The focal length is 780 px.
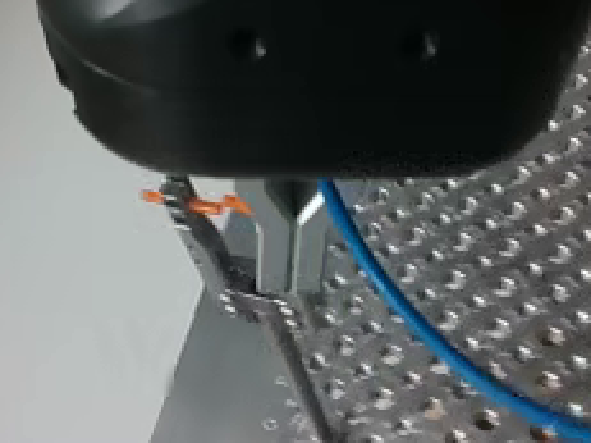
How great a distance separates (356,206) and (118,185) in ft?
3.263

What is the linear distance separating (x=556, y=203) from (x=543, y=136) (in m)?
0.039

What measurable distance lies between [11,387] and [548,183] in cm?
95.6

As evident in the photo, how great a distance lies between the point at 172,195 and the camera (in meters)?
0.188

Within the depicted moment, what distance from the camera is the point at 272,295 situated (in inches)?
8.45

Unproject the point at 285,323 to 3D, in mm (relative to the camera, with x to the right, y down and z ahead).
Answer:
(-3, 29, 223)

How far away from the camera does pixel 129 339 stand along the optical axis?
112.6 centimetres

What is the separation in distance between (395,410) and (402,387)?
0.035 feet

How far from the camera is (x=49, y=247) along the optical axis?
4.099 feet

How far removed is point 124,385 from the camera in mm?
1085

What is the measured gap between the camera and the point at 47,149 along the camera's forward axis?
1.385m

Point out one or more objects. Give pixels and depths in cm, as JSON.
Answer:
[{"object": "small orange clip", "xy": [195, 206], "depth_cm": 18.8}]

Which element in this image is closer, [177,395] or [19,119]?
[177,395]

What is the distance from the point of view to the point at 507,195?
363 millimetres

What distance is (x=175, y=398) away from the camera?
33.4 cm

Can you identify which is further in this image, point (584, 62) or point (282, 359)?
point (584, 62)

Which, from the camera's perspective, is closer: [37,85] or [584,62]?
[584,62]

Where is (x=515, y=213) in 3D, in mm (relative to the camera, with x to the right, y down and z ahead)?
(98, -3, 358)
